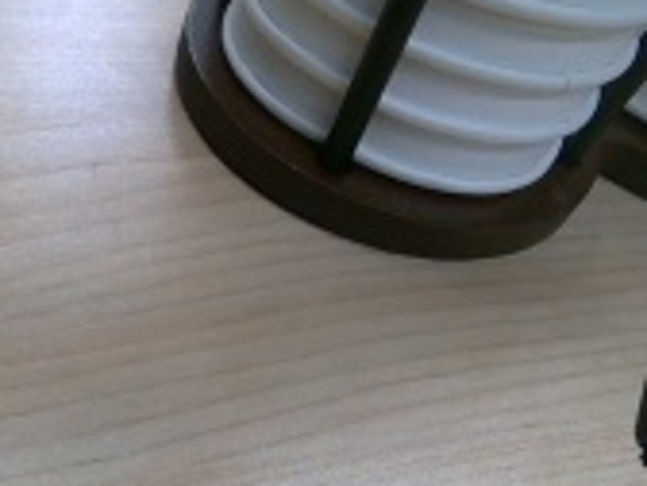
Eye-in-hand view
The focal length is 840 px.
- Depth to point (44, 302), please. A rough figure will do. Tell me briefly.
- From the viewpoint of this photo, point (44, 302) is 15cm away.
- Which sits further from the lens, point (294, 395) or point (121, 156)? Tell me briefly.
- Of the pair point (121, 156) and point (294, 395), the one farther out is point (121, 156).
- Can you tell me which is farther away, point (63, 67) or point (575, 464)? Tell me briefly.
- Ranking point (63, 67) and point (575, 464) by depth, the farther comes out as point (63, 67).
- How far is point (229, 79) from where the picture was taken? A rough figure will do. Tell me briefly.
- The depth of point (229, 79) is 19cm.
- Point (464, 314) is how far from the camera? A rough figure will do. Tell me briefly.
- Looking through the camera, point (464, 314) is about 18cm away.
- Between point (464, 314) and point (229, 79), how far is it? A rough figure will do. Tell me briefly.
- A string stretched from point (229, 79) to point (464, 314) would measure 7cm.
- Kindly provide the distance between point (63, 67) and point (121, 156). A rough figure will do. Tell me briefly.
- In the real scene, point (63, 67) and point (121, 156) are separated by 3cm, point to point.
